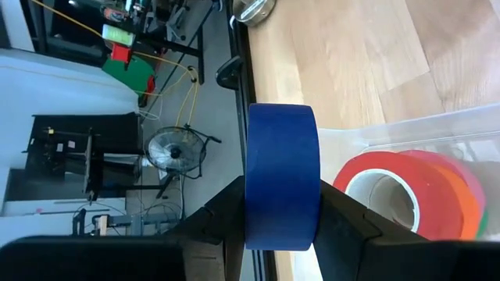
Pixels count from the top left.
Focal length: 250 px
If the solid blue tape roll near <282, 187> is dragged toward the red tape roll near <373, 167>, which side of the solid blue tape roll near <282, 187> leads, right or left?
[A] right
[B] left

[A] right

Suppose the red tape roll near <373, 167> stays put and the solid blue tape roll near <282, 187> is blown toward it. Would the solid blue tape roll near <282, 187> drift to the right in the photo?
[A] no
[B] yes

[B] yes

